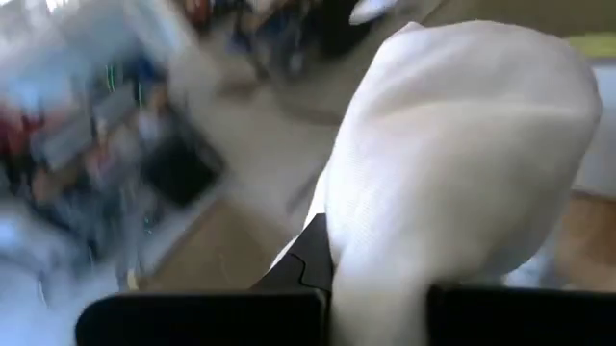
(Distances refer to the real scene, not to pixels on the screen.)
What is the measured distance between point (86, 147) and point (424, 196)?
3276mm

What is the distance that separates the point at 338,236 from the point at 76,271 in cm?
383.0

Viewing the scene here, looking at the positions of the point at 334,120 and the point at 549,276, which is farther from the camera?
the point at 334,120

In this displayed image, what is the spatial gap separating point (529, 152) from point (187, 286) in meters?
2.414

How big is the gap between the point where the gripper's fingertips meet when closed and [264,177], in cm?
259.9

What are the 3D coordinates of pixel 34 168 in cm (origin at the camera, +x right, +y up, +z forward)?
(-225.5, 6.1, 252.1)

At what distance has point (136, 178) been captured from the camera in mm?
2837

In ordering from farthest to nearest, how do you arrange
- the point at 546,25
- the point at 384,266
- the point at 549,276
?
1. the point at 546,25
2. the point at 549,276
3. the point at 384,266

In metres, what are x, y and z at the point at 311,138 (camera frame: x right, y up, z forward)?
(0.011, 0.328, 2.756)

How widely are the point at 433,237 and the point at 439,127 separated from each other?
0.031m

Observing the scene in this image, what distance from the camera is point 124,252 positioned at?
2.884 meters

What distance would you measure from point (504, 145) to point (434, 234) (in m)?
0.032

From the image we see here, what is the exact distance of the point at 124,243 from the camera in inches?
118.45

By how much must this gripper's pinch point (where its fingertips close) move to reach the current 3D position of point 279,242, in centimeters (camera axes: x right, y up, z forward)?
(-21.0, -41.9, 193.9)

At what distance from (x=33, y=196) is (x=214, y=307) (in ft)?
11.188

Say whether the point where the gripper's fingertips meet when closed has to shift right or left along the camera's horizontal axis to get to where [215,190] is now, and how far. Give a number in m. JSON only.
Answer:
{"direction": "left", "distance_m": 0.895}

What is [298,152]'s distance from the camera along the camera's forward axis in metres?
2.710

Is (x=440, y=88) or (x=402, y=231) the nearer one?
(x=402, y=231)

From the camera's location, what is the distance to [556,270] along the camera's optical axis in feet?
1.221

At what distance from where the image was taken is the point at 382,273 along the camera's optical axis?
6.5 cm

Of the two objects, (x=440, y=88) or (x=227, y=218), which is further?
(x=227, y=218)

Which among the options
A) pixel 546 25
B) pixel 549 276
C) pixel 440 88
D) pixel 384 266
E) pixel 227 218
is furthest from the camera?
pixel 227 218

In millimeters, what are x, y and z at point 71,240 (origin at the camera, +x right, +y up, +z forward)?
(-2277, -619, 2946)

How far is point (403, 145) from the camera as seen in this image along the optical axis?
0.084 metres

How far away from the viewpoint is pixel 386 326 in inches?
2.33

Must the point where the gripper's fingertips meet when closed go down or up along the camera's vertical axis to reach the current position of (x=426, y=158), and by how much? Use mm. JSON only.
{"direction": "up", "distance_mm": 24}

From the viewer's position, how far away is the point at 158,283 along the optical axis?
7.715 ft
